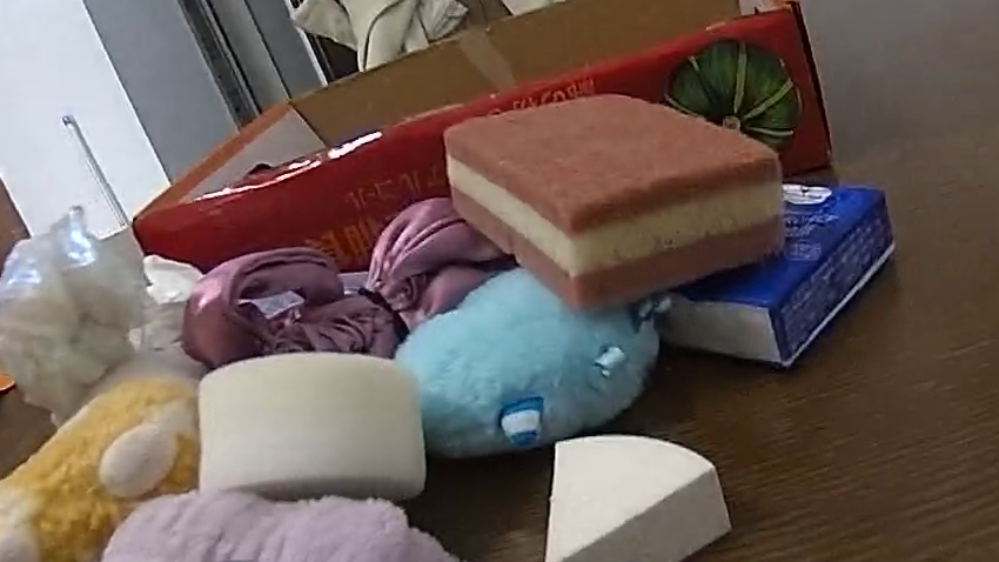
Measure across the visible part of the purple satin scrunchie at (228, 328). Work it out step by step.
Physical span ≈ 6.7 cm
Edges: (185, 312), (377, 300)
Span in the image = √((377 - 185)² + (312 - 300)²) = 192 px
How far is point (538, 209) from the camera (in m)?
0.229
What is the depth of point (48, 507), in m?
0.233
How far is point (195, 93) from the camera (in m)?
3.283
